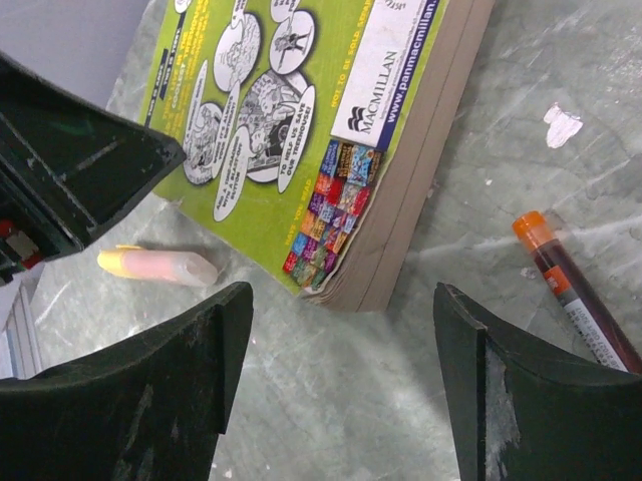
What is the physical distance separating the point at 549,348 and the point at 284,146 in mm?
125

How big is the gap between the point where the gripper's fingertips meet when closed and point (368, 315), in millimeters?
30

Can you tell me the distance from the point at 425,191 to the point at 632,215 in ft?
0.216

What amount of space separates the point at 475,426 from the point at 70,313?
1.332ft

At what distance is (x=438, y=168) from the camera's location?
15.6 centimetres

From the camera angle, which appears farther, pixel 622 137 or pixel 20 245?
pixel 20 245

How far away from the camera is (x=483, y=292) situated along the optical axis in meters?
0.141

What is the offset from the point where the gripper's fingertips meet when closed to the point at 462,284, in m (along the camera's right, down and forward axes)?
(0.041, -0.003, -0.002)

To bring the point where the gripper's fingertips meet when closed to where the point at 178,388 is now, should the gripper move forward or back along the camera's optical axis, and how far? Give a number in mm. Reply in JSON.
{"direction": "back", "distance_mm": 54}

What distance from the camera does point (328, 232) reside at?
150 mm

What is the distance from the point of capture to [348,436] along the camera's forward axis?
0.579 feet

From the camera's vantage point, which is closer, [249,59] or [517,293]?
[517,293]

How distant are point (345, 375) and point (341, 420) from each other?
19mm

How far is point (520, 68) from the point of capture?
0.138 m

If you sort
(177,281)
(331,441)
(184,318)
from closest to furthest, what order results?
(184,318) → (331,441) → (177,281)

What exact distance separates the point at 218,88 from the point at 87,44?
0.218 metres

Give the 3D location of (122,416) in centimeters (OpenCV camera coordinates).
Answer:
(-3.2, 2.9, 7.4)

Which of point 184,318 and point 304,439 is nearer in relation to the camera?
point 184,318

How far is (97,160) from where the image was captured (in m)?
0.186

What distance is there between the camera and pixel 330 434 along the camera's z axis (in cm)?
18.3

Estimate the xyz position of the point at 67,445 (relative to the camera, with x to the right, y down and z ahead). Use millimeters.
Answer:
(-34, 28, 62)

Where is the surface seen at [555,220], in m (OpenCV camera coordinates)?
(0.072, -0.006, 0.127)

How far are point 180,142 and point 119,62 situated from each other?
202mm

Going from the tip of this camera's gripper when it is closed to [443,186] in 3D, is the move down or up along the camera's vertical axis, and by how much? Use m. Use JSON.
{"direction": "up", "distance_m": 0.037}

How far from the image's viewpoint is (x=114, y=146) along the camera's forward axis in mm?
194

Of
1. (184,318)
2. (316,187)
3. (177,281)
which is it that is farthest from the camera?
(177,281)

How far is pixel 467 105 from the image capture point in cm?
15.0
